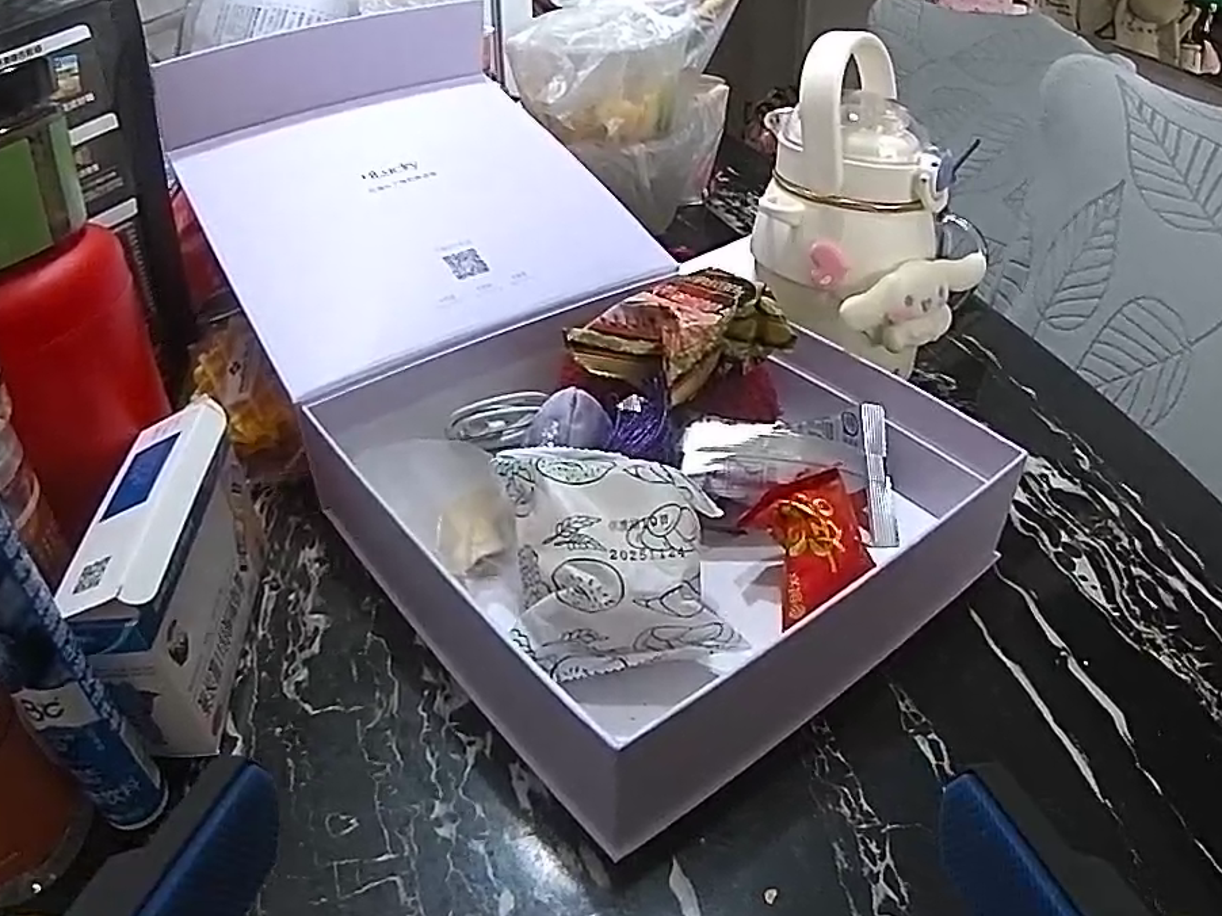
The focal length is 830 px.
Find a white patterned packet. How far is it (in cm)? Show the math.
Location: (607, 565)
Edges: (596, 449), (637, 665)
Size in the image = √((637 − 596)² + (665 − 449)²) = 220 px
Physical size ≈ 7.6 cm
Depth = focal length × physical size / size in the image = 830 × 7.6 / 220 = 28.7 cm
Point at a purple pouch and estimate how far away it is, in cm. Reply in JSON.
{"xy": [594, 423], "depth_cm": 32.4}
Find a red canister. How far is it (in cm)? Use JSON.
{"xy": [72, 348], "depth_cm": 26.8}
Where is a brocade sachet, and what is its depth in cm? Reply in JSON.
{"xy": [682, 328], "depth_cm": 33.5}
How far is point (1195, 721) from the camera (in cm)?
26.9
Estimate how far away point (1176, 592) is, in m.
0.32
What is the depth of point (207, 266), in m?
0.42
